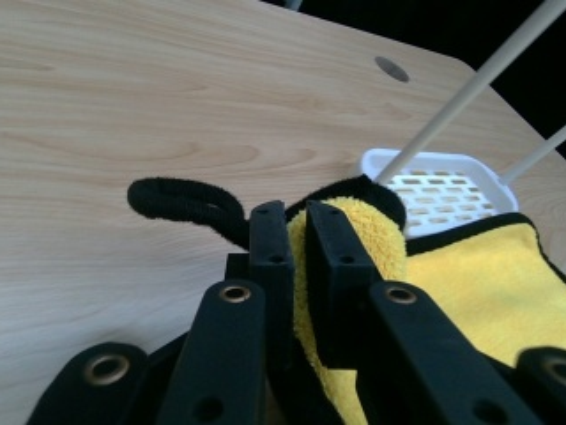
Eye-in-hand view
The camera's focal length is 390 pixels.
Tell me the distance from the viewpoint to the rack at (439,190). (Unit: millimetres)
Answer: About 308 millimetres.
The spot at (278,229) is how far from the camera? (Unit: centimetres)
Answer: The camera is 8.9 centimetres from the spot at (278,229).
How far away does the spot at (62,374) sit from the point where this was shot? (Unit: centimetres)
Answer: That's 5.3 centimetres.
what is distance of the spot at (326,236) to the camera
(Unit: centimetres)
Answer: Depth: 8.7 centimetres.
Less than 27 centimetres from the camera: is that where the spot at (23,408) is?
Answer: Yes.
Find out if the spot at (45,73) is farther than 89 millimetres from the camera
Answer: Yes.
